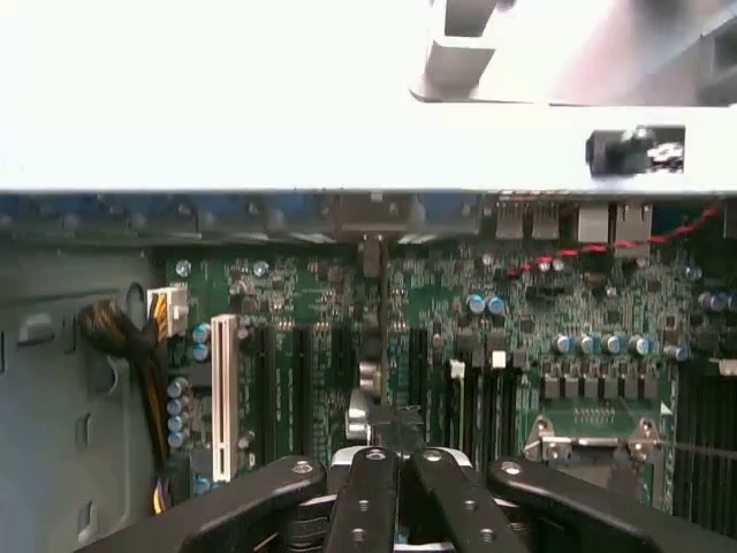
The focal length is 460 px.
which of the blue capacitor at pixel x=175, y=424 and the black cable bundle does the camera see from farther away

The blue capacitor.

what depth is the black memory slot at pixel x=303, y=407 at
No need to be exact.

Approximately 24 centimetres.

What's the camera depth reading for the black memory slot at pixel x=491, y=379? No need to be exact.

Approximately 24 centimetres.

